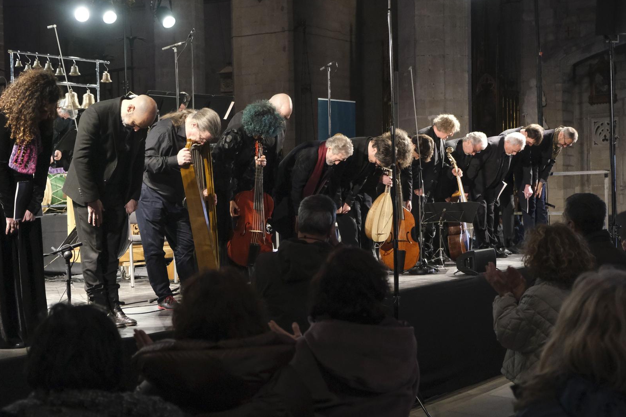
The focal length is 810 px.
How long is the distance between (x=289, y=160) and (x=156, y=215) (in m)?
1.41

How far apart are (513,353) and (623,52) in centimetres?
1641

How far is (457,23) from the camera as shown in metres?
11.9

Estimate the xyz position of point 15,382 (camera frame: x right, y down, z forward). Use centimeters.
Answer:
(-130, 76, 351)

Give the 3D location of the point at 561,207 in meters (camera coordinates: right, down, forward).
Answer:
(5.37, -0.02, 17.70)

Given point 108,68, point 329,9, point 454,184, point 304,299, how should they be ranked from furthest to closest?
point 108,68 → point 329,9 → point 454,184 → point 304,299

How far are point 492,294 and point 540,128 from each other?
15.1ft

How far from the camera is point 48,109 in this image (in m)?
4.47

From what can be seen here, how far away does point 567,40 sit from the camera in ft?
57.4

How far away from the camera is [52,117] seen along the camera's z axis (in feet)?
14.9

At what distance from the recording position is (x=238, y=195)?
610 centimetres

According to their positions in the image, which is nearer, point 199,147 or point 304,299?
point 304,299

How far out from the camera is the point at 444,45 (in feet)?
38.9

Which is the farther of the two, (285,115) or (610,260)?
(285,115)

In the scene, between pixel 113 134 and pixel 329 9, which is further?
pixel 329 9

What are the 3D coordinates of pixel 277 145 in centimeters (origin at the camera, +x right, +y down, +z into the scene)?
(-28, -50, 643)

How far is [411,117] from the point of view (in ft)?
40.4

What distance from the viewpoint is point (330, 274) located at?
107 inches

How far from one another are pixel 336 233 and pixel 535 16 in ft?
18.6

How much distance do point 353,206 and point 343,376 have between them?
222 inches

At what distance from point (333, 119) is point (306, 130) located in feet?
8.97

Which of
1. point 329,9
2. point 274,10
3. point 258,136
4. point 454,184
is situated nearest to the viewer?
point 258,136

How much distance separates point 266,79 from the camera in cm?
1467
